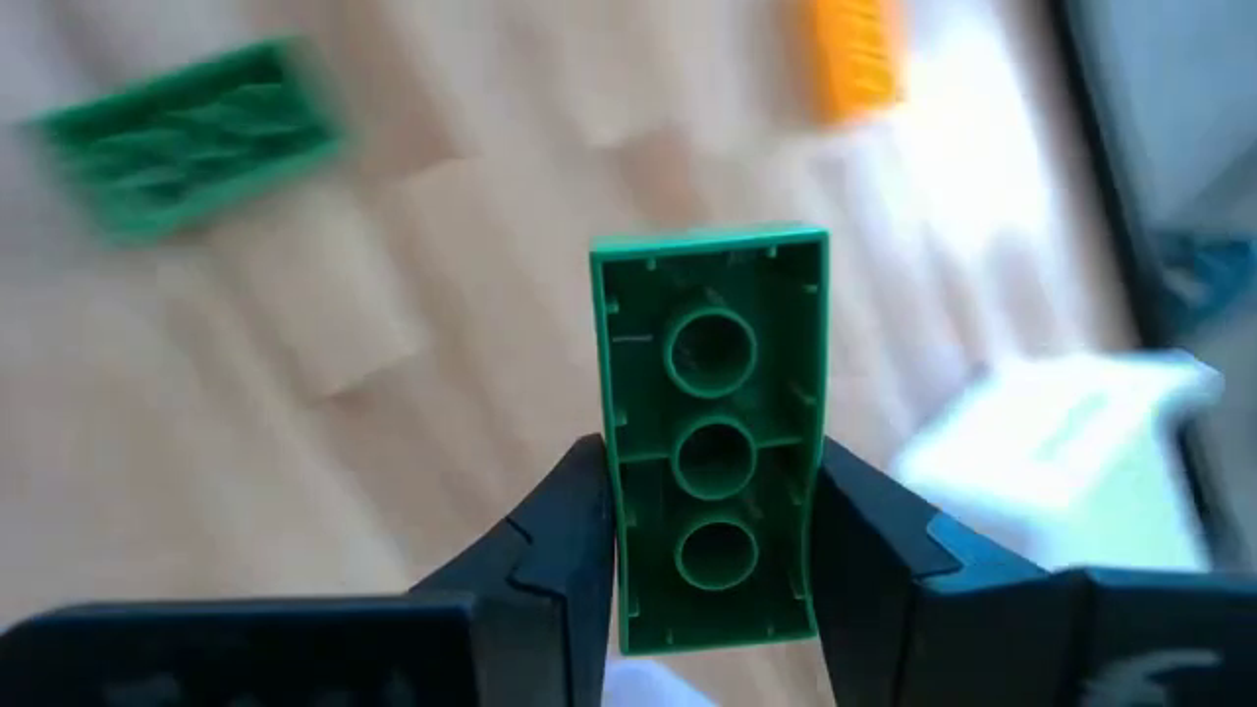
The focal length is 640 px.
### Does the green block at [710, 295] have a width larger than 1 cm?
yes

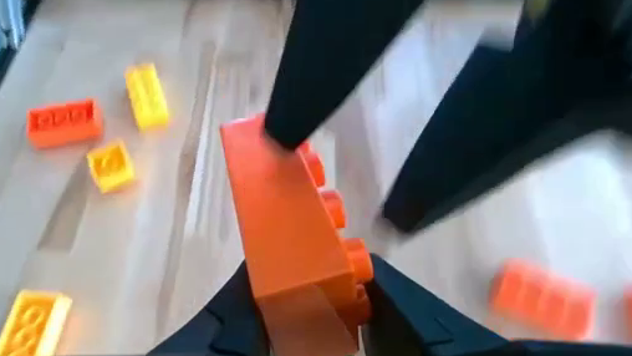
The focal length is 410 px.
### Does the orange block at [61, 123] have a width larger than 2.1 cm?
yes

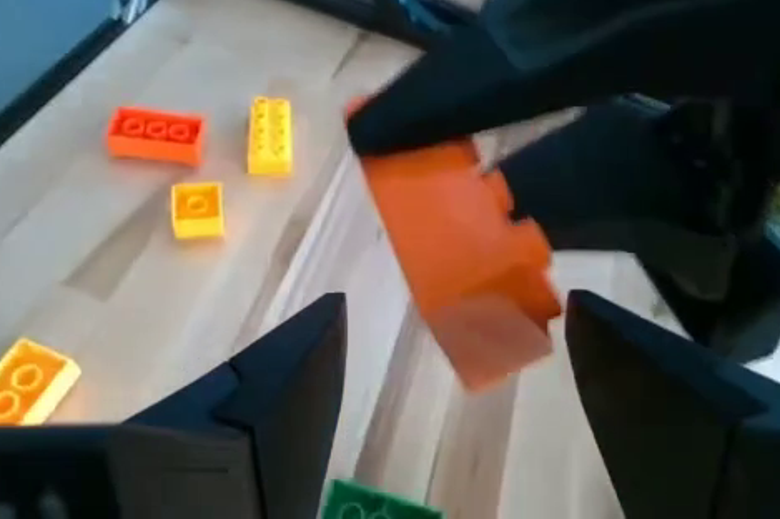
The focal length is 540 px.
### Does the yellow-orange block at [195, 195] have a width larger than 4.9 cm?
no

